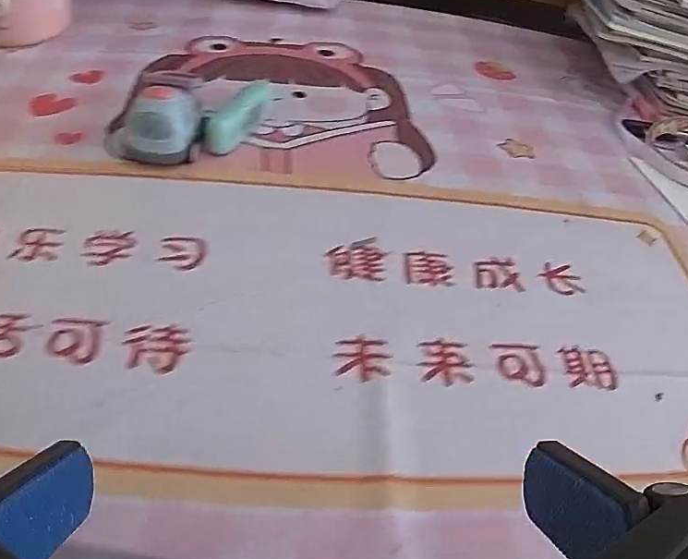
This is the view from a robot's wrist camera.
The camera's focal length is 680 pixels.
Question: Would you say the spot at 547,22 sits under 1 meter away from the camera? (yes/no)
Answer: Yes.

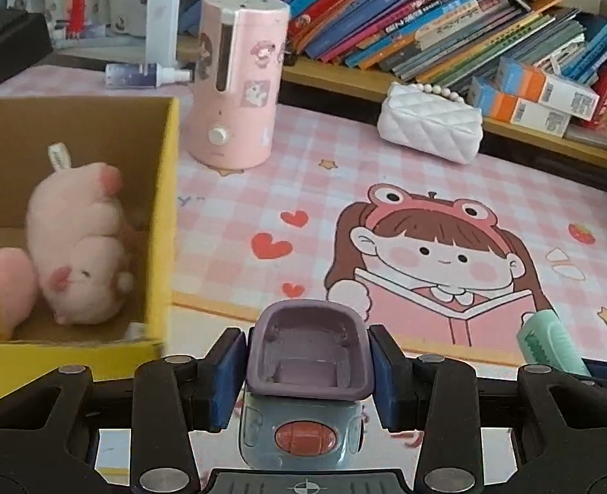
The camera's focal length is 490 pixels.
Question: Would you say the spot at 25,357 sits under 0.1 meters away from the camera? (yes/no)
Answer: No.

